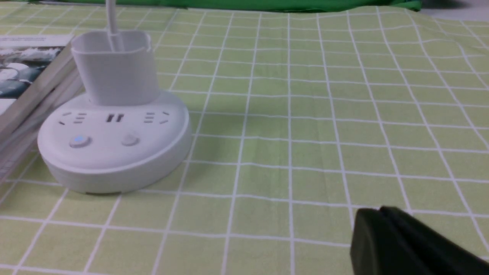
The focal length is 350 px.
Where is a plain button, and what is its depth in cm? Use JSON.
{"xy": [80, 140], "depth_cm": 29.3}
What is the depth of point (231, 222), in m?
0.273
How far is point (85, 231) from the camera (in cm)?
26.5
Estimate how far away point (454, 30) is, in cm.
55.1
